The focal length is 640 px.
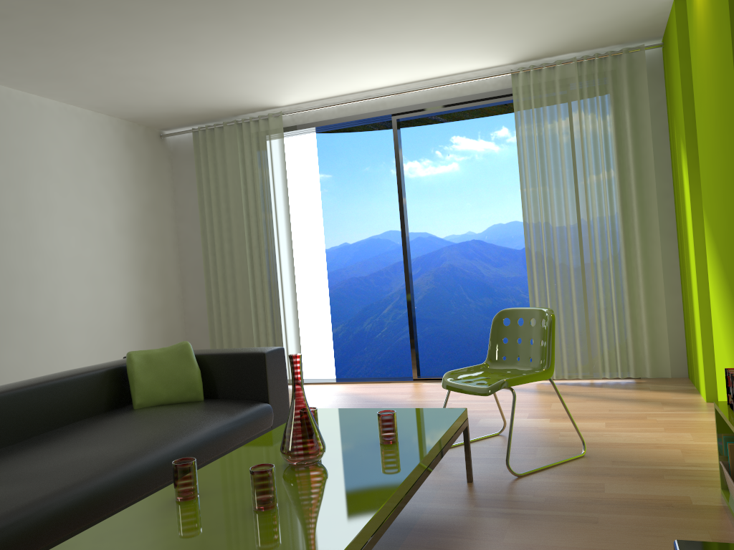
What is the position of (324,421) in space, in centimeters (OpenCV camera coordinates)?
(-20, 68, 296)

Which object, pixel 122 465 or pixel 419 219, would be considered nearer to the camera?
pixel 122 465

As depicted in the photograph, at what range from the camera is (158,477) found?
2.62 meters

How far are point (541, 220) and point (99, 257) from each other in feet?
12.4

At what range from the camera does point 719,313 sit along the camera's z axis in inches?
134

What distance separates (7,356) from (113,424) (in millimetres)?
2028

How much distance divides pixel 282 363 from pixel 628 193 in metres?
3.05

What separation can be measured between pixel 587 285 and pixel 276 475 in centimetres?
361

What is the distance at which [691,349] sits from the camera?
4671 mm

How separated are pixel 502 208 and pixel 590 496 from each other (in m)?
9.23

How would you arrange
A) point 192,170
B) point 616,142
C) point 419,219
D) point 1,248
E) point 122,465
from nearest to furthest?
point 122,465
point 1,248
point 616,142
point 192,170
point 419,219

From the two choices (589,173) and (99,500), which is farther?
(589,173)

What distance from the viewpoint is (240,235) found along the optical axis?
617cm

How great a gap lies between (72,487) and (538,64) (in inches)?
183

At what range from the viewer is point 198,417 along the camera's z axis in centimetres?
317

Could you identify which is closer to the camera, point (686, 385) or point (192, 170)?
point (686, 385)

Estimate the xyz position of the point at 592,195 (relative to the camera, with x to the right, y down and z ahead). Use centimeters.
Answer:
(180, -63, 507)

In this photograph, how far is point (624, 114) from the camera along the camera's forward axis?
497 centimetres

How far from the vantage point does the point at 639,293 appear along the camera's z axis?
4.98m

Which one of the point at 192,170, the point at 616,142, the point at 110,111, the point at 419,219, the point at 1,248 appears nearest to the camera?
the point at 1,248

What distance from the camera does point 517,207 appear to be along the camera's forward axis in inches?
451

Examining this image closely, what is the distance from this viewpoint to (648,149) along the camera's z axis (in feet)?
16.1

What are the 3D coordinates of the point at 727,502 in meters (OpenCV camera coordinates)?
(1.41, 0.89, 2.48)
